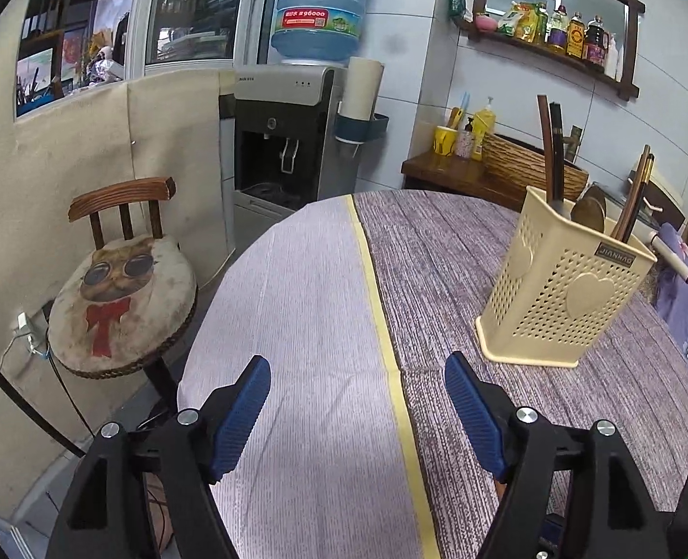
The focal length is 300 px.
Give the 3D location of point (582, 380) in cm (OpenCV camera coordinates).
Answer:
(26.0, 11.2, 23.2)

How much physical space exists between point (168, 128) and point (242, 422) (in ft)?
2.677

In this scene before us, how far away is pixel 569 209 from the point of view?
0.212 m

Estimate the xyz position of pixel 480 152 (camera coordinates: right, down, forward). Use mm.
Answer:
(516, -487, 976)

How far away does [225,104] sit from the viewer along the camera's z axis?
730 millimetres

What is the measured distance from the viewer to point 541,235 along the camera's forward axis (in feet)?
0.613

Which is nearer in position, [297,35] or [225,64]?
[297,35]

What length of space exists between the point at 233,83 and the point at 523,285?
35.47 inches

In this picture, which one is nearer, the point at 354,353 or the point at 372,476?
the point at 372,476

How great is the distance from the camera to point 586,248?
0.166 m

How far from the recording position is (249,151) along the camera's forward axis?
0.822 metres

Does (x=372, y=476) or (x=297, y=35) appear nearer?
(x=372, y=476)

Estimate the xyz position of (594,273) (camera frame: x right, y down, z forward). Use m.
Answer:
(0.203, -0.005, 0.177)

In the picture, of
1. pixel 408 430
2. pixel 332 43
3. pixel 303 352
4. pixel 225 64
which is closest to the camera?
pixel 408 430

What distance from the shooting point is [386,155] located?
89.7 centimetres

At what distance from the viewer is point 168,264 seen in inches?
19.02

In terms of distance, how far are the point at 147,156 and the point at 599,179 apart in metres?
1.577

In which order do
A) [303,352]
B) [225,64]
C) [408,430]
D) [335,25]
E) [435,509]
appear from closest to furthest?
[435,509] → [408,430] → [303,352] → [335,25] → [225,64]

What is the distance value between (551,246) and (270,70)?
0.775 metres

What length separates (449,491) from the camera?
0.511 feet

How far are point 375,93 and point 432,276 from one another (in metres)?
0.545

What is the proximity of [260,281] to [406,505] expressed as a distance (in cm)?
25.2

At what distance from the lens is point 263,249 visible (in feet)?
1.174
